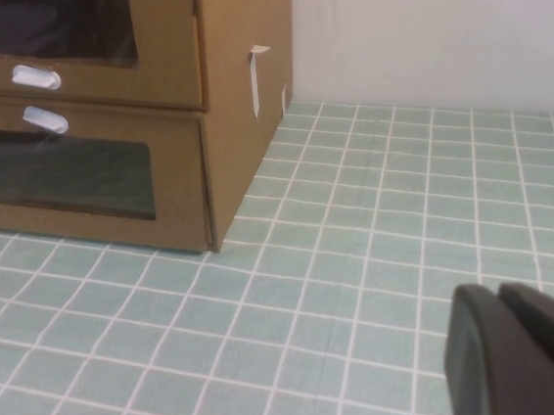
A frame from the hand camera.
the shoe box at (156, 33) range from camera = 44 cm
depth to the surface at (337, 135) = 76 cm
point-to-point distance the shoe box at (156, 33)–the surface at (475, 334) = 39 cm
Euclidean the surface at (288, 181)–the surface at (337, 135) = 13 cm
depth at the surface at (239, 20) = 53 cm
